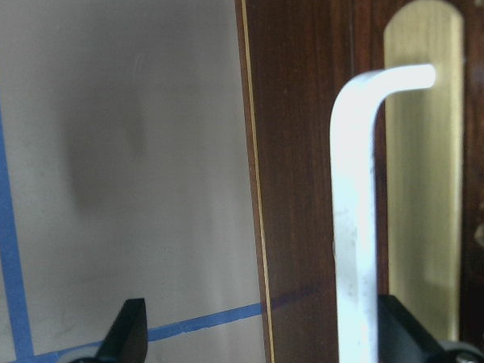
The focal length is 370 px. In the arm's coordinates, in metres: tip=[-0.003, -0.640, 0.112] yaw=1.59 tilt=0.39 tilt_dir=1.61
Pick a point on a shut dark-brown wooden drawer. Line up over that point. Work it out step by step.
Shut dark-brown wooden drawer: at (307, 138)
Going straight down, the gripper lands at: (187, 238)
Error right in the picture ≈ 0.046 m
Error up in the picture ≈ 0.070 m
Picture right, in the arm's axes = (cos(yaw), sin(yaw)) = (cos(1.59), sin(1.59)) = (-0.019, 1.000)
Picture up, in the arm's axes = (-sin(yaw), cos(yaw)) = (-1.000, -0.019)
Move = error right · picture right + error up · picture up = 0.046 · (-0.019, 1.000) + 0.070 · (-1.000, -0.019) = (-0.071, 0.045) m
Goal = tip + move = (-0.003, -0.640) + (-0.071, 0.045) = (-0.074, -0.595) m
Distance to move = √((-0.071)² + 0.045²) = 0.084 m
Lined up already (within 0.02 m)? 0.084 ≥ 0.02, so no
